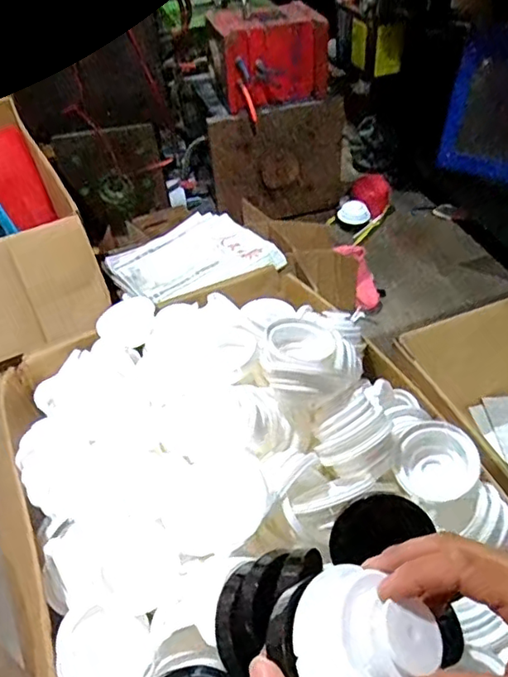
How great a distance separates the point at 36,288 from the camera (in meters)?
0.99

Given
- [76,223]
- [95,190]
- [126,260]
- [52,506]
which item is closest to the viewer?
[52,506]

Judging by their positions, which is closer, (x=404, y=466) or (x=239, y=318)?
(x=404, y=466)

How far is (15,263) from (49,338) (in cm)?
13.9

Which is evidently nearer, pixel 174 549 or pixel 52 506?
pixel 174 549

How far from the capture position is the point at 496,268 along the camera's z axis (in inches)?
58.03

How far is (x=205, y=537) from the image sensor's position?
21.10 inches

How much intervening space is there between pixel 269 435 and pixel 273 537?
0.10 meters

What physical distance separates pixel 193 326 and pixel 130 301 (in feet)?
0.32

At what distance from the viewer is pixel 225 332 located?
686 millimetres

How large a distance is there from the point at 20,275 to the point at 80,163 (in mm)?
527

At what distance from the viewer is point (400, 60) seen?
1445 mm

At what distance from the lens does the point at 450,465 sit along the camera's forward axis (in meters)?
0.58

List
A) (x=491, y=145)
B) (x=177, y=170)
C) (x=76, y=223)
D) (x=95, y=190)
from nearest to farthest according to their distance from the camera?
(x=76, y=223) → (x=491, y=145) → (x=95, y=190) → (x=177, y=170)

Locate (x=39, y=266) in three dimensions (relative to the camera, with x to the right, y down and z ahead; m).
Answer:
(-0.370, -0.123, 0.990)

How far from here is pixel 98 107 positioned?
132.4 cm

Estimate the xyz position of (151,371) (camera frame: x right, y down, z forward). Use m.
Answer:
(-0.125, 0.040, 0.698)

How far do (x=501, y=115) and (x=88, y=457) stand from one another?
1.05 meters

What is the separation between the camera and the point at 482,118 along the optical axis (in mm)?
1205

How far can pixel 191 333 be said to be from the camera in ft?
2.44

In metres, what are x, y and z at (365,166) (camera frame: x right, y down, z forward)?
(0.343, -0.529, 1.775)

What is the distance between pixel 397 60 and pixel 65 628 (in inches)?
56.52

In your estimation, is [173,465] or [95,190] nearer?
[173,465]
